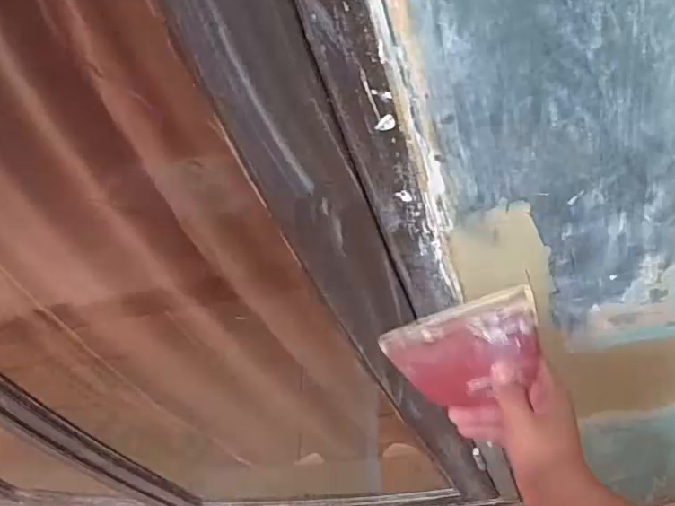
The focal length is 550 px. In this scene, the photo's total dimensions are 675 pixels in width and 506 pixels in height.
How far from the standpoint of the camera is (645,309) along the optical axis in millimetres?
443

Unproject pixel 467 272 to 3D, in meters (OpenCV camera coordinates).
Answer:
(0.100, 0.015, 0.418)

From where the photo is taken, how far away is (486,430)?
438 millimetres

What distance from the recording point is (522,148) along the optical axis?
1.057 feet

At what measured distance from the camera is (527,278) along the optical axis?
1.366 ft

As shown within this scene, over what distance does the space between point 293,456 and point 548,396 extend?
124.1cm

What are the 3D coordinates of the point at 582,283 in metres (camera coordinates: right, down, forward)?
(0.199, 0.025, 0.420)

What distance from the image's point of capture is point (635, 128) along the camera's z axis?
29.7 centimetres

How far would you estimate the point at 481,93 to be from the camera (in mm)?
294

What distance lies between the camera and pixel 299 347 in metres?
1.143

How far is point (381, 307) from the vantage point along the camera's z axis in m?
0.482

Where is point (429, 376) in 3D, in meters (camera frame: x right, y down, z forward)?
(0.073, 0.101, 0.440)

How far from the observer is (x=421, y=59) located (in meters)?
0.282
